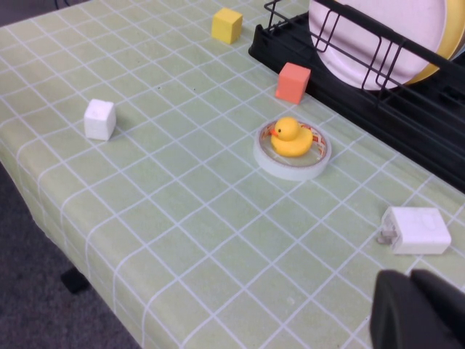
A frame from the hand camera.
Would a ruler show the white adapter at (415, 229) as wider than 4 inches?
No

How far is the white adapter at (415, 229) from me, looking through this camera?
Looks like 17.4 inches.

